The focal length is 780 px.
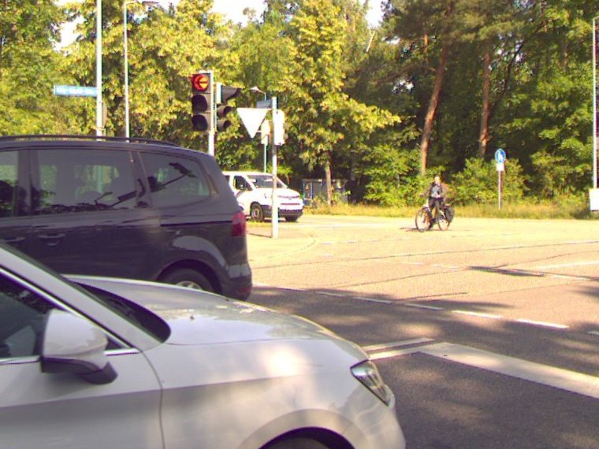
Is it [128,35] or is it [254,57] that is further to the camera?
[254,57]

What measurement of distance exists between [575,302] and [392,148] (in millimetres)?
36123

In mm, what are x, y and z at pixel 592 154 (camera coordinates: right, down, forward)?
(12967, -3185, 38326)

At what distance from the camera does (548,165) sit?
129 ft

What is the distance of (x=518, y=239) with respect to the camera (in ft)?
60.1

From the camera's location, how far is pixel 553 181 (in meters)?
39.2

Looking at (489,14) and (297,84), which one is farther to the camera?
(489,14)

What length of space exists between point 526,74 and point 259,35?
1642cm

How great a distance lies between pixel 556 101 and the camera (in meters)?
39.1

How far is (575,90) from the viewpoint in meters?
39.5

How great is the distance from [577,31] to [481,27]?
460 centimetres

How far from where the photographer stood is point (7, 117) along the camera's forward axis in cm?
1984

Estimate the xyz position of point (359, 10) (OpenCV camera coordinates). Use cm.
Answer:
(371, -1331, 5069)

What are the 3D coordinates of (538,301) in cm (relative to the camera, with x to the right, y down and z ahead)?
(249, 76, 910)

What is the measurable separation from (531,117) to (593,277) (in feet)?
98.9

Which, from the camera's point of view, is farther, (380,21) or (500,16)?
(380,21)

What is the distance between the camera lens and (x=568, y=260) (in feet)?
45.4

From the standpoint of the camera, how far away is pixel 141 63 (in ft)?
97.0

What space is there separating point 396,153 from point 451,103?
19.5 feet

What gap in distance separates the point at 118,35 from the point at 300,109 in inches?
499

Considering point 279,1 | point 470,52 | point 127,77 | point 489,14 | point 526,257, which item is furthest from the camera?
point 279,1

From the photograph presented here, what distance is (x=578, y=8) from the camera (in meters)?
41.4

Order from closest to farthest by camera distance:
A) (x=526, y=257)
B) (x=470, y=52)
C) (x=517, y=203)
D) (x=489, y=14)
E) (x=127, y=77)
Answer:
1. (x=526, y=257)
2. (x=127, y=77)
3. (x=517, y=203)
4. (x=489, y=14)
5. (x=470, y=52)
